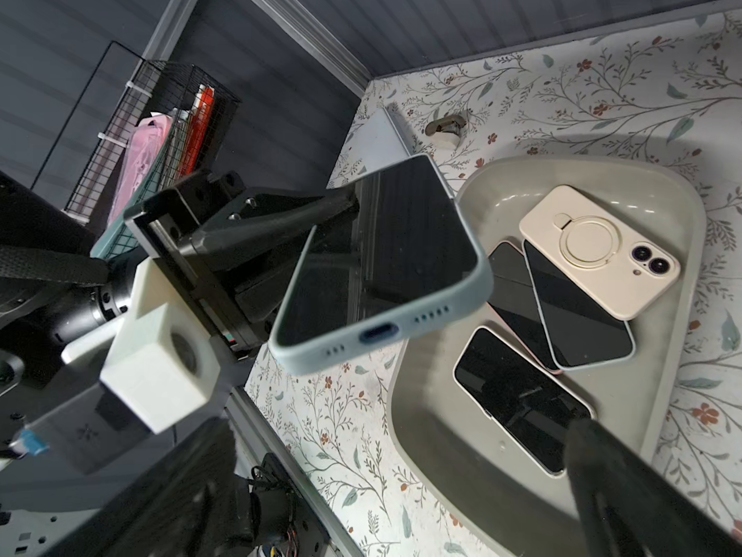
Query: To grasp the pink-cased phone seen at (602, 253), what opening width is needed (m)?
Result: Around 0.076 m across.
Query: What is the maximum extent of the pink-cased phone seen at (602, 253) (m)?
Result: It comes to about 0.149 m.
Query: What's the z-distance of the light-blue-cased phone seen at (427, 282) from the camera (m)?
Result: About 0.106 m from the camera.
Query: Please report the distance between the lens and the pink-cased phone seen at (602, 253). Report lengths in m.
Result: The camera is 0.361 m from the pink-cased phone seen at (602, 253).
